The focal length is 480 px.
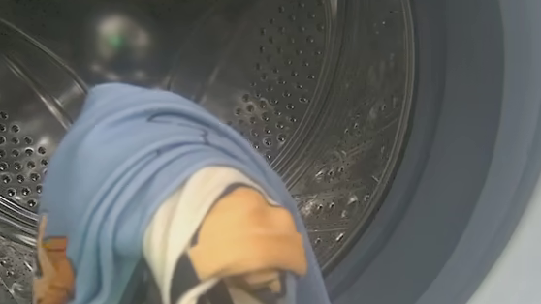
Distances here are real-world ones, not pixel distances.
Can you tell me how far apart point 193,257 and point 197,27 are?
1.452 feet

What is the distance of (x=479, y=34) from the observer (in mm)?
201

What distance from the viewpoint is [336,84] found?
1.840 feet

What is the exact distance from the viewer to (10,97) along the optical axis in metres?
0.458

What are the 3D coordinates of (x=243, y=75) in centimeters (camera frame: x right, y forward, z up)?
(-3.0, 53.3, 8.1)

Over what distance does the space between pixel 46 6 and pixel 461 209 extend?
0.407 m

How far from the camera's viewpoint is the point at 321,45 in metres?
0.550

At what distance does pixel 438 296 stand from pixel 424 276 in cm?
1.1

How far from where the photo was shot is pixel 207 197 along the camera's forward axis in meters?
0.092

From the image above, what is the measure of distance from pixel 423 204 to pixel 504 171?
0.041m

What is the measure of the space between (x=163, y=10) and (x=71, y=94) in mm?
126

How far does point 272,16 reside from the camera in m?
0.521

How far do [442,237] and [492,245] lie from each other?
0.021m

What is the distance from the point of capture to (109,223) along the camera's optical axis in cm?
9.6

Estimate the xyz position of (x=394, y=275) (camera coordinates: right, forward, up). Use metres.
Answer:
(0.063, 0.251, -0.064)

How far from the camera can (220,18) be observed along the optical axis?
1.650 ft

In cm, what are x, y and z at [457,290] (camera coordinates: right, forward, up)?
(8.8, 23.5, -6.7)

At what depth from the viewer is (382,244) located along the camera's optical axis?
266 mm
